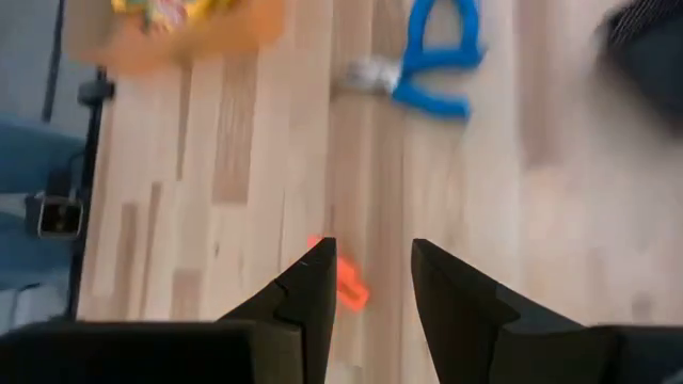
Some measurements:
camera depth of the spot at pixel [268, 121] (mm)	374
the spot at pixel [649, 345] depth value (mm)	34
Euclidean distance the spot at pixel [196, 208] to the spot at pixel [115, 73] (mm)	222
